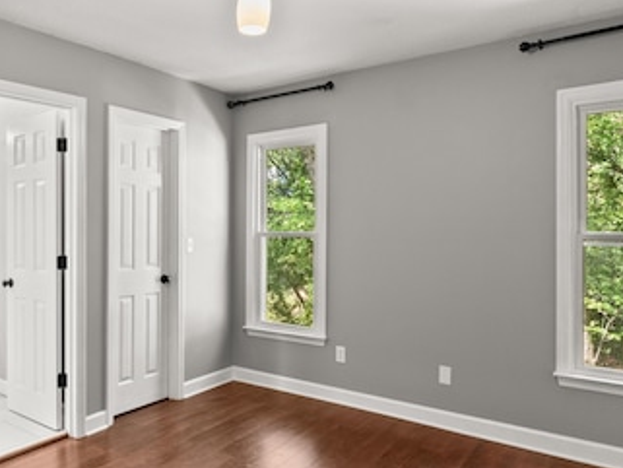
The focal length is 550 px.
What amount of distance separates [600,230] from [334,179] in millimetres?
1758

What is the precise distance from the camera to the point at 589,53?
3.57m

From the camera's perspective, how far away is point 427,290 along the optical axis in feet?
13.4

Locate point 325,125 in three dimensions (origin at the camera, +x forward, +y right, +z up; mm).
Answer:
(4453, 71, 875)

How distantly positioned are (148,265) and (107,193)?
74 centimetres

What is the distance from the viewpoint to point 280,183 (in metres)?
4.81

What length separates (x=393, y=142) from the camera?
419 centimetres

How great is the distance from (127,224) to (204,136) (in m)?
1.13

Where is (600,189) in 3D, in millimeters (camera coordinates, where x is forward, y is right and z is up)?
(3609, 1653, 272)

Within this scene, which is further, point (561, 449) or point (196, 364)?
point (196, 364)

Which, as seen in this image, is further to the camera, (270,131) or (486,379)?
(270,131)

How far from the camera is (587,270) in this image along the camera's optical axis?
3.65 meters

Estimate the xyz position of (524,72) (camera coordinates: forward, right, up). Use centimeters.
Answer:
(374, 130, 102)

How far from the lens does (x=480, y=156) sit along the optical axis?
389 cm

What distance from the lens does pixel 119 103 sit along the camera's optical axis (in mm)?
3708

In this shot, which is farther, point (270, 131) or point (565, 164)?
point (270, 131)

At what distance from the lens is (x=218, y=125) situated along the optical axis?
4.75 meters

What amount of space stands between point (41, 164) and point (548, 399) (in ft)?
11.7

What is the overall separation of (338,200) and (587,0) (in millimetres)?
1988

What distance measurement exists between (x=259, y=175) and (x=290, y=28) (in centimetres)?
170

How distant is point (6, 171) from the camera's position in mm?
3783
